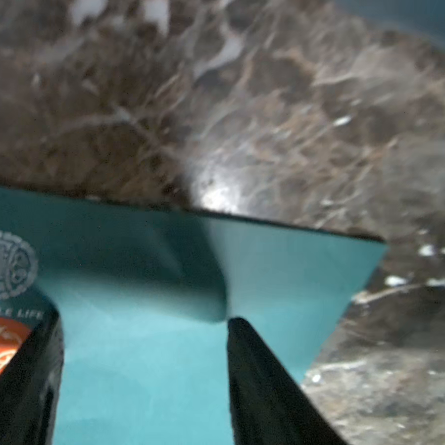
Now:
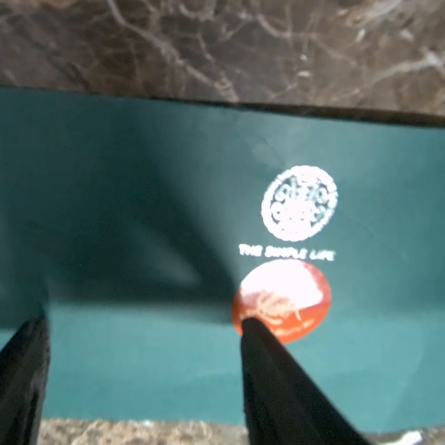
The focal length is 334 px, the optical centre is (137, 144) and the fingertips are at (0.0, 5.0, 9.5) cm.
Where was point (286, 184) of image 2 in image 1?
out of view
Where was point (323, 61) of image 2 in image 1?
out of view
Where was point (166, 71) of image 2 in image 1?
out of view
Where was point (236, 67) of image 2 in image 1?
out of view
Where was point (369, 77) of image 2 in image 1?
[55, 126]
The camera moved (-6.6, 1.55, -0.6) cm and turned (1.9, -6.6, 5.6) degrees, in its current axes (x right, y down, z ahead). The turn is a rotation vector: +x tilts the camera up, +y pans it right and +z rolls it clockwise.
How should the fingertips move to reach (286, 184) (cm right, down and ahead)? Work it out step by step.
In image 1: out of view, so can't triangulate
Depth: about 8.9 cm
Right of the camera = (x - centre x) * depth / focal length = (286 - 137) * 8.9 / 334 = 4.0 cm
Down from the camera = (y - centre y) * depth / focal length = (184 - 144) * 8.9 / 334 = 1.1 cm
Offset = (right, down, depth) - fingertips = (4.0, 1.1, 8.9) - (0.0, 5.0, 9.5) = (4.0, -3.9, -0.6) cm
Is that point where the fingertips would close? no
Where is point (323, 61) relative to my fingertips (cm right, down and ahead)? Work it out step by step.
In image 1: out of view, so can't triangulate
Depth: about 7.9 cm
Right of the camera = (x - centre x) * depth / focal length = (323 - 137) * 7.9 / 334 = 4.4 cm
Down from the camera = (y - centre y) * depth / focal length = (61 - 144) * 7.9 / 334 = -2.0 cm
Offset = (right, down, depth) - fingertips = (4.4, -2.0, 7.9) - (0.0, 5.0, 9.5) = (4.4, -7.0, -1.6) cm
Is that point where the fingertips would close? no
